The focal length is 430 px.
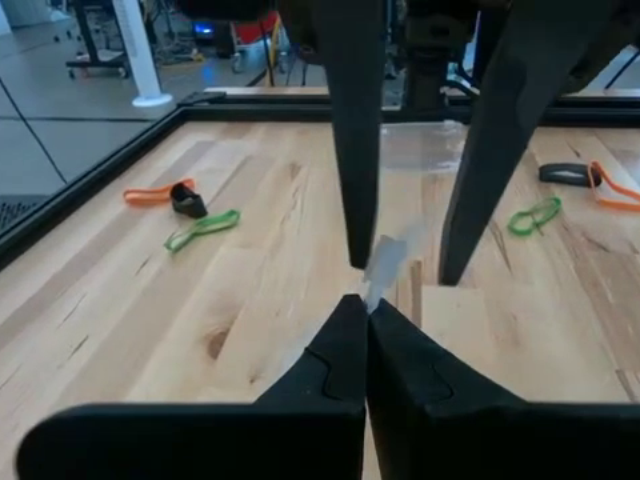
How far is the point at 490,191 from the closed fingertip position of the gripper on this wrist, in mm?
44

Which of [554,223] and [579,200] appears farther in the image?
[579,200]

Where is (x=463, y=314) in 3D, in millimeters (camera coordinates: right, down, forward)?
(102, 53, 307)

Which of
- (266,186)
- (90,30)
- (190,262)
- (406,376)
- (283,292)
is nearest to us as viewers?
(406,376)

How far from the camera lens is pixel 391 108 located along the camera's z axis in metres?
0.621

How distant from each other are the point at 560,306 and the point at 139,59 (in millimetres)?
3503

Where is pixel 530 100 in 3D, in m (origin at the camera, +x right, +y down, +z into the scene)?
(0.048, -0.032, 0.099)

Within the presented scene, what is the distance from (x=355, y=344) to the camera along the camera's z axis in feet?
0.251

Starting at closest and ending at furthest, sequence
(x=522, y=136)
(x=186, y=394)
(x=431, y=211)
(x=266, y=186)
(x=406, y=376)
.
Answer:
1. (x=406, y=376)
2. (x=522, y=136)
3. (x=186, y=394)
4. (x=431, y=211)
5. (x=266, y=186)

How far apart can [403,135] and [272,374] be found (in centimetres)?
41.3

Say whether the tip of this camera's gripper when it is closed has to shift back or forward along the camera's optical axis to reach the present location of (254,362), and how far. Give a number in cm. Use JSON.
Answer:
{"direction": "forward", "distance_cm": 17.2}

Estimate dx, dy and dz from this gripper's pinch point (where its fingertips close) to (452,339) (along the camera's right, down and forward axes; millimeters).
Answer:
(77, 46, 178)

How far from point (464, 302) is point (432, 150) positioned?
0.276 meters

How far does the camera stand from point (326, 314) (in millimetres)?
315

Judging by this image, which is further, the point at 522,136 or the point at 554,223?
the point at 554,223

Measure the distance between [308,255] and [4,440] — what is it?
236 mm

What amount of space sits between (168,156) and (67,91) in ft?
12.989

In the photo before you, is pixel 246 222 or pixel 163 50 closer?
pixel 246 222

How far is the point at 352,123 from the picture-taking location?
0.105 metres

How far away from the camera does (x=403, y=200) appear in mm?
444

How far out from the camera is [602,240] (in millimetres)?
369

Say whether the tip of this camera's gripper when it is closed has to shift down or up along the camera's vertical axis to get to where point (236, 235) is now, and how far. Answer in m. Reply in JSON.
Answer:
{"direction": "up", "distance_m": 0.024}

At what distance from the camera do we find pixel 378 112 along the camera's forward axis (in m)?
0.105

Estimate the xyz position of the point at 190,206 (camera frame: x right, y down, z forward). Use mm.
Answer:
(-130, -34, 433)

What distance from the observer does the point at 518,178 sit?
0.468 meters

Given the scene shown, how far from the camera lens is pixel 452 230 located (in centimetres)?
10.5

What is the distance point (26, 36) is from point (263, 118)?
5916 mm
